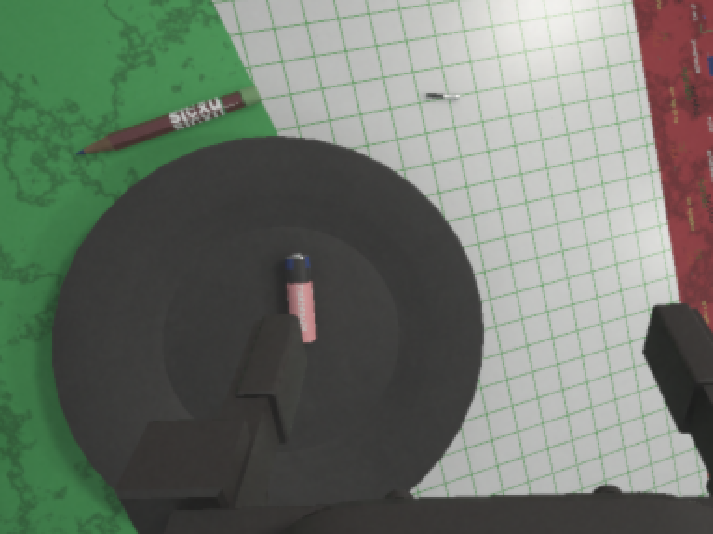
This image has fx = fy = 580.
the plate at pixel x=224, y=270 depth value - 34.7 centimeters
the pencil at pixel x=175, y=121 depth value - 33.0 centimeters
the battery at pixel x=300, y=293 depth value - 33.8 centimeters
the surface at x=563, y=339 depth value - 38.1 centimeters
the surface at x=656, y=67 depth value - 117.2 centimeters
